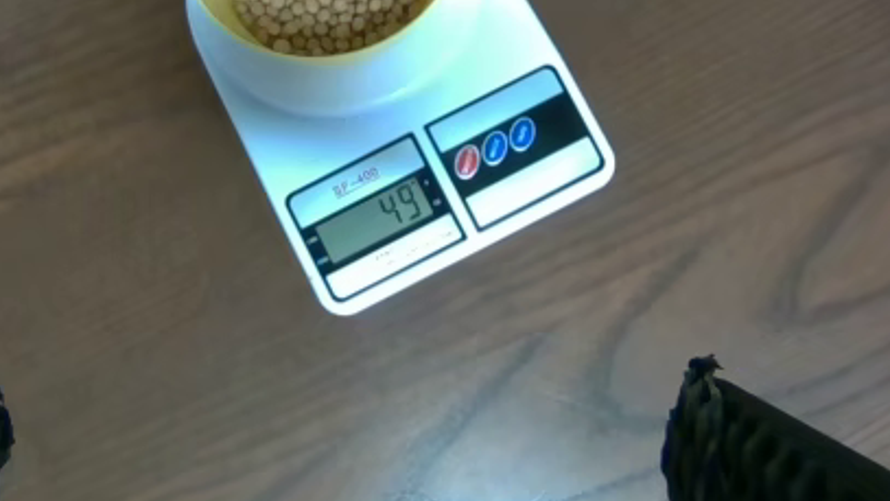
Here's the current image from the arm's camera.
side shift to align with the white scale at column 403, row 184: 0.029 m to the right
gripper approach offset of the white scale: 0.221 m
end effector to the bowl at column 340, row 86 axial: 0.222 m
